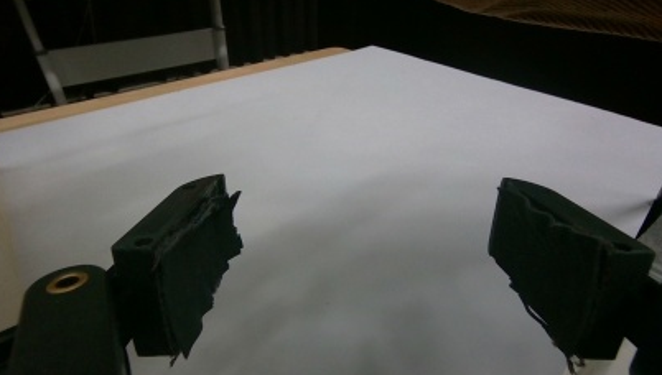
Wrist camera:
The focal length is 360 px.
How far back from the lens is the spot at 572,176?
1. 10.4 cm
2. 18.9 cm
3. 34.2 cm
3.
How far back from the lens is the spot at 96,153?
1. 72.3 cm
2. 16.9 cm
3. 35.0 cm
3.
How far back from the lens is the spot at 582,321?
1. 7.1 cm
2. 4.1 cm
1.
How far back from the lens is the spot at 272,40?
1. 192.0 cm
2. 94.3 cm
1.
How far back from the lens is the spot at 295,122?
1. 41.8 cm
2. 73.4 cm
1.
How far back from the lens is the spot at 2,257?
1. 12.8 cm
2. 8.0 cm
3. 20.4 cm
3.
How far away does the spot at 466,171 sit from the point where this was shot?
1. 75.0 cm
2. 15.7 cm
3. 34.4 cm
3.
